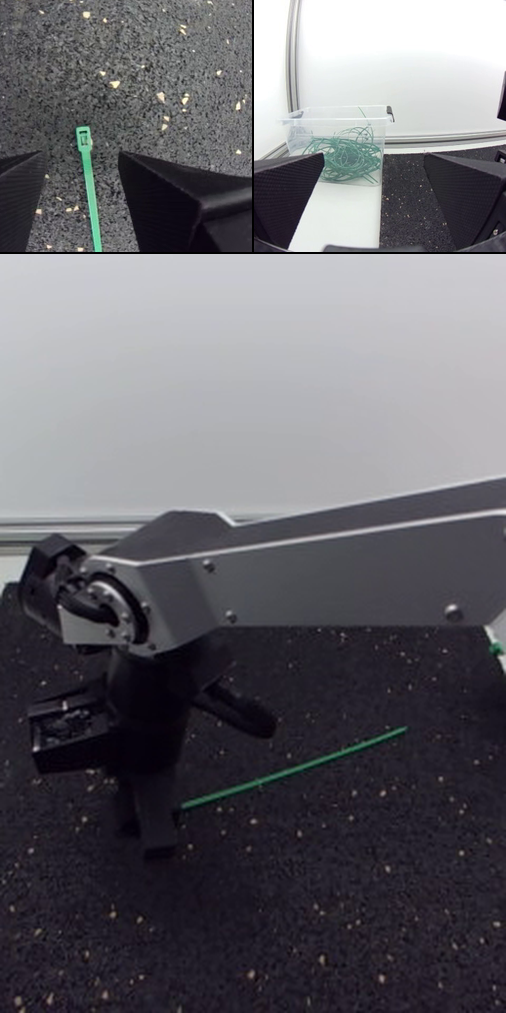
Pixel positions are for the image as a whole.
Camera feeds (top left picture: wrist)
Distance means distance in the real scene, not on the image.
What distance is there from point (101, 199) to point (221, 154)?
9.5 cm

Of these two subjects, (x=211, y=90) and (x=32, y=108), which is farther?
(x=211, y=90)

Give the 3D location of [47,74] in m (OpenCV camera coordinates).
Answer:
(-0.048, -0.032, 0.129)

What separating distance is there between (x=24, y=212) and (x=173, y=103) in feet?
0.366

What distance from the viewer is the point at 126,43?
13.8cm

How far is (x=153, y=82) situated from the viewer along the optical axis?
0.473ft

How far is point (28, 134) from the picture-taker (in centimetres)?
12.9

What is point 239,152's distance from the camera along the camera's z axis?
0.165m

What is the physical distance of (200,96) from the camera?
0.153m

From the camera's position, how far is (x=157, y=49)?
0.470 feet

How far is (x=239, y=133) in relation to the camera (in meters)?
0.164

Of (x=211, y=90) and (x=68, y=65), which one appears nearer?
(x=68, y=65)

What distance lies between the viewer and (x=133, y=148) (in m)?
0.145

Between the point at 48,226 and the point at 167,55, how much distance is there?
0.143 metres

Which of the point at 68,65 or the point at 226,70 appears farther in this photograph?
the point at 226,70

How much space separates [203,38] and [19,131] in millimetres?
145

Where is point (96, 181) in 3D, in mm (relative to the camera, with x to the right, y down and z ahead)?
(-18, 36, 141)
